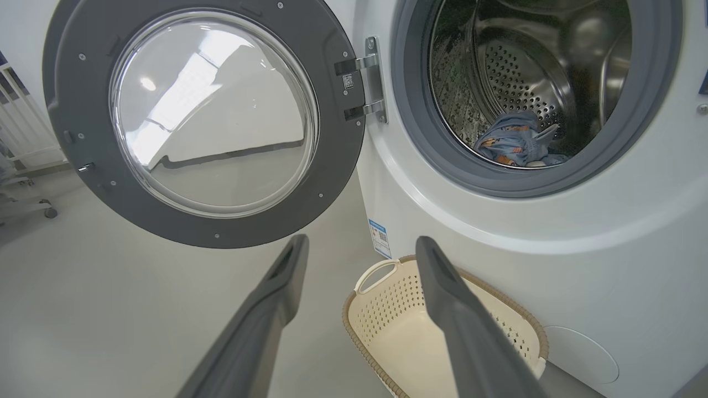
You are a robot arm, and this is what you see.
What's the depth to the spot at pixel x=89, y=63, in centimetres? 32.6 cm
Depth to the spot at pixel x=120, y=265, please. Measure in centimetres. 93.4 cm
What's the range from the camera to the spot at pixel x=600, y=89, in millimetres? 476 mm
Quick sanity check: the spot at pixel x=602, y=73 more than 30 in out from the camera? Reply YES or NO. NO
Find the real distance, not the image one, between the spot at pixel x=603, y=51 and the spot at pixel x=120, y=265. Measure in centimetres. 144.3 cm
